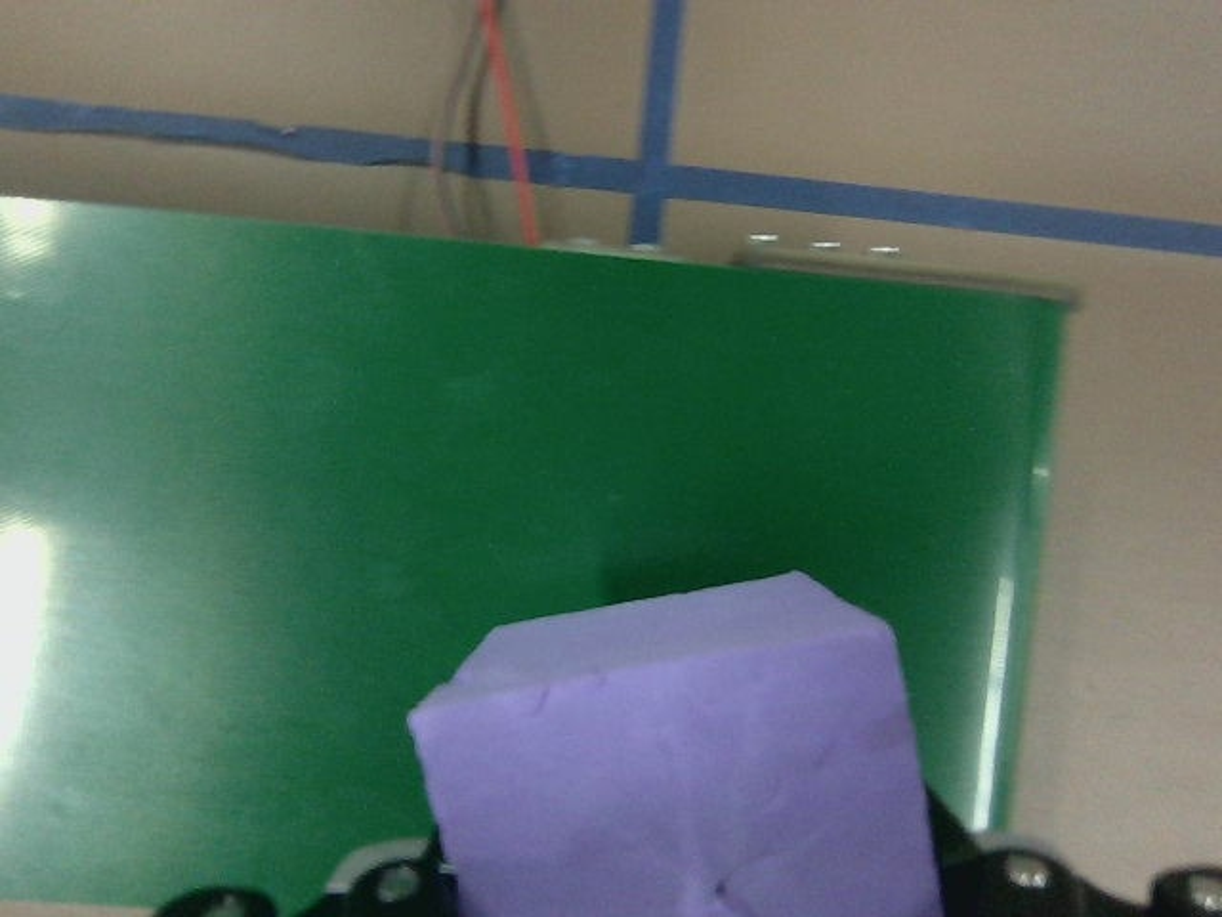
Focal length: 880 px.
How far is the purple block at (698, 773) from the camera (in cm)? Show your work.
Actual size: about 6.4 cm
Edge pixels: (438, 820), (912, 735)
Apparent size = sqrt((912 - 438)^2 + (820 - 735)^2) = 482 px
Depth = focal length * actual size / apparent size = 880 * 6.4 / 482 = 11.7 cm
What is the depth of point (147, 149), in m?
0.261
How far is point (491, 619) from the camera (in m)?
0.198
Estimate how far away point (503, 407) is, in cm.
19.8
